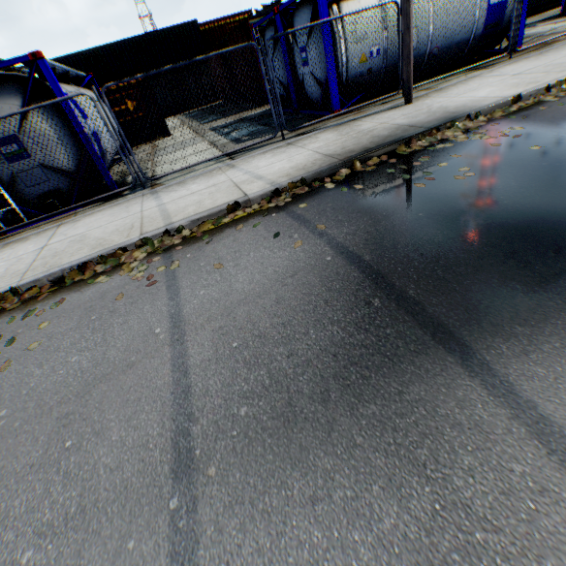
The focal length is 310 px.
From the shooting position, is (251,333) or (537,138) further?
(537,138)

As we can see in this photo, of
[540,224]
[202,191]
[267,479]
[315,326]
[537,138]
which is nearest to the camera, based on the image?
[267,479]

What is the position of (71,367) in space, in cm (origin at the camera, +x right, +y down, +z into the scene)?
(-209, 84, 306)

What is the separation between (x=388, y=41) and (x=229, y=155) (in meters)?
5.50

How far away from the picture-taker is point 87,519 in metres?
1.88

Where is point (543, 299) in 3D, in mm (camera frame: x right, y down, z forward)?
(1945, 125, 2340)

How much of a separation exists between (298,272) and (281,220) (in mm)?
1462

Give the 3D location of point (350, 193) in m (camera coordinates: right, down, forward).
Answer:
(1.04, -1.39, 4.78)

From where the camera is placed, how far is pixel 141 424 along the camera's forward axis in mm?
2327

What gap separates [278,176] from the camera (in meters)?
5.68

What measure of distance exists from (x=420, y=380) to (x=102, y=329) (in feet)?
10.7

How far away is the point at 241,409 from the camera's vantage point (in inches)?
87.6

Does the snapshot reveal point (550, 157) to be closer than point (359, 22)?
Yes

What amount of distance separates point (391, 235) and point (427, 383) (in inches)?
76.3

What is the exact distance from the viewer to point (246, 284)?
3478 millimetres

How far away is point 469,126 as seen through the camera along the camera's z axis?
5845mm

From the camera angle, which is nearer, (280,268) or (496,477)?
(496,477)

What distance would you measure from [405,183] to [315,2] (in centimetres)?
662

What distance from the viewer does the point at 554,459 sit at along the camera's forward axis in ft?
5.15

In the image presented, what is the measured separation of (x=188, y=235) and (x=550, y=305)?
453 centimetres

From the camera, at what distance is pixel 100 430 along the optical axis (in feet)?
7.79

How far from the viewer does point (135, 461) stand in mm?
2104

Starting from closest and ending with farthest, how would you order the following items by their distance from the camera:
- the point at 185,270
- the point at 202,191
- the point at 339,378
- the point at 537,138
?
the point at 339,378 → the point at 185,270 → the point at 537,138 → the point at 202,191
